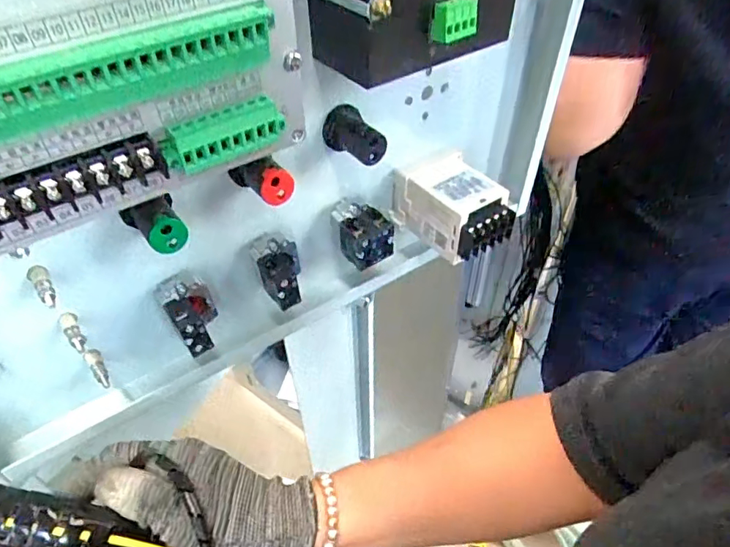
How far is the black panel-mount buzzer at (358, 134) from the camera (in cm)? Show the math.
Edge pixels: (324, 120), (386, 149)
Physical span ≈ 4.3 cm
Apparent span = √((386 - 324)² + (149 - 120)²) = 68 px
Focal length ≈ 520 px
Depth = focal length · physical span / apparent span = 520 · 4.3 / 68 = 32.9 cm
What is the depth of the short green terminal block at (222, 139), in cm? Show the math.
Edge pixels: (164, 157), (284, 115)
Physical span ≈ 4.8 cm
Apparent span = √((284 - 164)² + (157 - 115)²) = 127 px
Depth = focal length · physical span / apparent span = 520 · 4.8 / 127 = 19.7 cm
